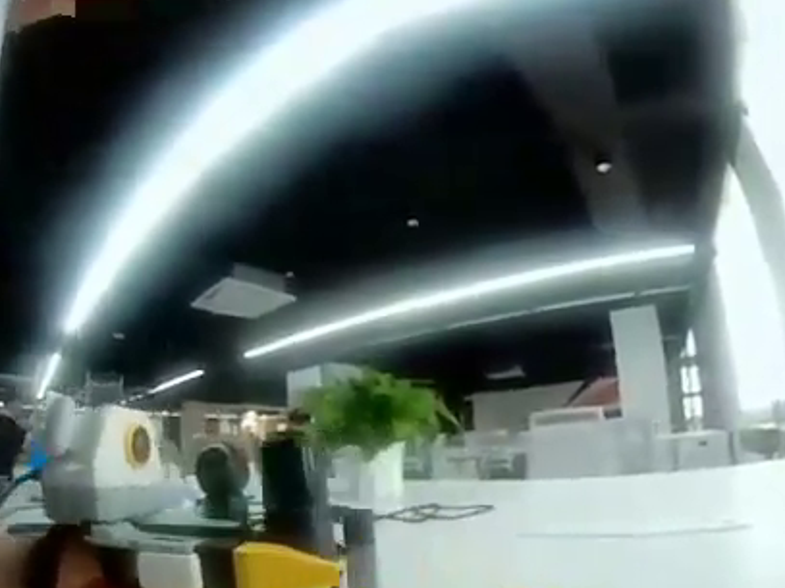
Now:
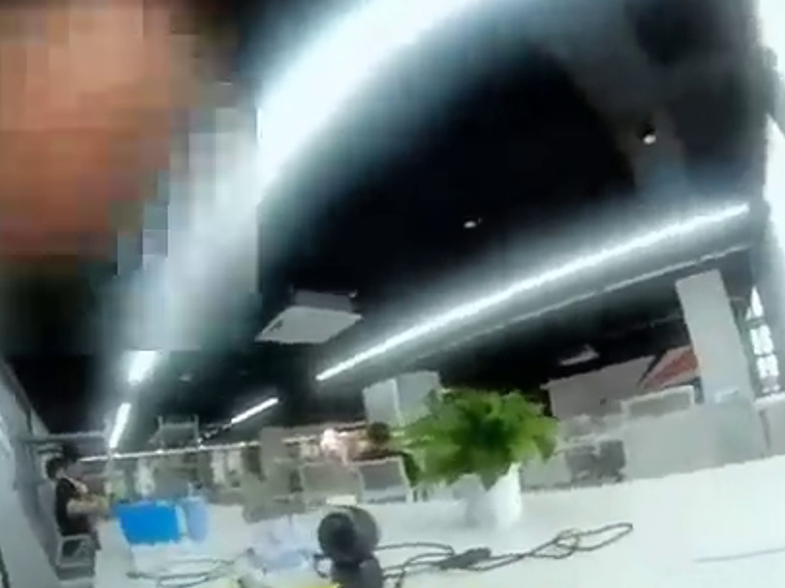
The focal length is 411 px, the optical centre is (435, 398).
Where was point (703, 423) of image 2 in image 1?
[608, 440]
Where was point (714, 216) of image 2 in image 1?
[659, 253]
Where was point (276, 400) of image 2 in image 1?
[202, 371]
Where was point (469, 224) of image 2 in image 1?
[412, 222]
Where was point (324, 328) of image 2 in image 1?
[258, 305]
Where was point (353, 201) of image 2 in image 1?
[306, 184]
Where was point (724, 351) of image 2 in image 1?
[648, 384]
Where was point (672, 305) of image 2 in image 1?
[604, 334]
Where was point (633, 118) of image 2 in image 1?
[591, 146]
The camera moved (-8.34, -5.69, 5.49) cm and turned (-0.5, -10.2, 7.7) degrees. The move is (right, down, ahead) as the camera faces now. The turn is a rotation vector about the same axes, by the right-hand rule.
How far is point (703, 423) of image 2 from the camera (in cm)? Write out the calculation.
Match in image 1: (608, 440)
Lens distortion: too large to triangulate
Estimated depth ≈ 117.9 cm
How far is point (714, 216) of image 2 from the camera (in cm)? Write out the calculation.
Match in image 1: (659, 253)
Lens distortion: too large to triangulate
Estimated depth ≈ 294.1 cm
